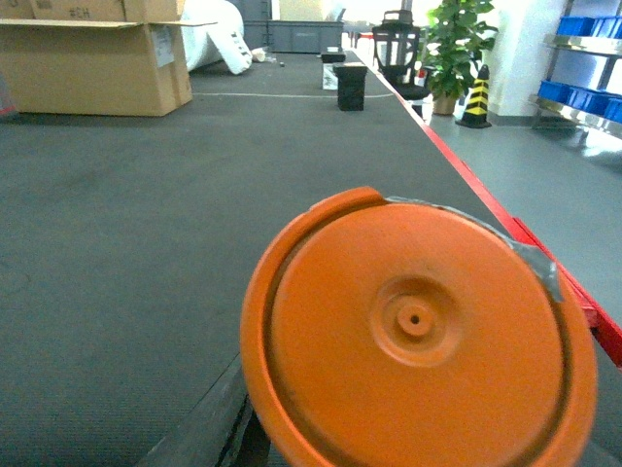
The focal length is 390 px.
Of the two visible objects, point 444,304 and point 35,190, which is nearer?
point 444,304

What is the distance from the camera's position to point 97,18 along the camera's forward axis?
1.057 meters

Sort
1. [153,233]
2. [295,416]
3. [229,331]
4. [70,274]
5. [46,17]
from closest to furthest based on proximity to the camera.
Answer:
[295,416], [229,331], [70,274], [153,233], [46,17]

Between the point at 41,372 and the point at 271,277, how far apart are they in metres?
0.398

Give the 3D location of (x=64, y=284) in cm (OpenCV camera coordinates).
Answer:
(-30.5, 5.0, 46.8)

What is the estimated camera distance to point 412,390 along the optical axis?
67mm

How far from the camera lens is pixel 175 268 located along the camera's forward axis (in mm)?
499

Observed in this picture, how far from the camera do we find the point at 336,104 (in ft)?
4.471

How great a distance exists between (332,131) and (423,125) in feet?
0.888

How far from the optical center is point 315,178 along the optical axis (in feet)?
2.571

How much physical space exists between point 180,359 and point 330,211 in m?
0.353

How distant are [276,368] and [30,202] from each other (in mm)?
771

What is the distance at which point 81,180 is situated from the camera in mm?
746

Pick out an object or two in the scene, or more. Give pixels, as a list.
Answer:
- metal shelf [583,44]

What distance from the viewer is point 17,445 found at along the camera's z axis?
306mm

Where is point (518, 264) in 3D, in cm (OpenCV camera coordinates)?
(3.5, 0.4, 6.7)

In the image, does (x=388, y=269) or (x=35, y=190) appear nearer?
(x=388, y=269)

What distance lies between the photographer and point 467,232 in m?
0.069
